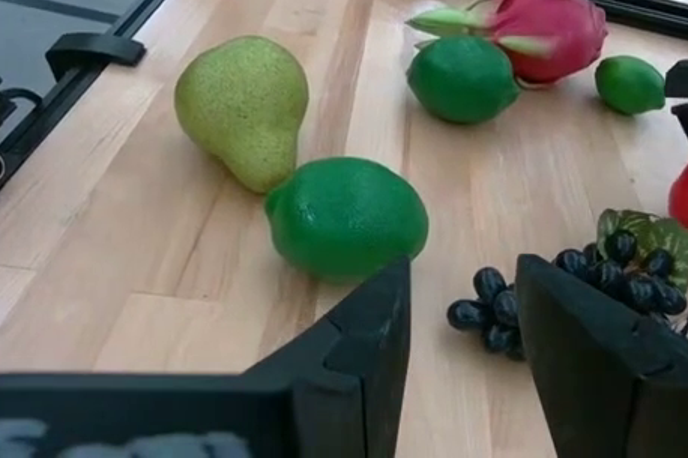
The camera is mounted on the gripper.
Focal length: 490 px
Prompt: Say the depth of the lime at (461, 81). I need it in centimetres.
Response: 36.3

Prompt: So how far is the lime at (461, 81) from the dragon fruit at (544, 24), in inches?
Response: 4.2

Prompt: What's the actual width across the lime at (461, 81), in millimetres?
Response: 74

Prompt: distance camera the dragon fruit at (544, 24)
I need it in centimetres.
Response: 41.2

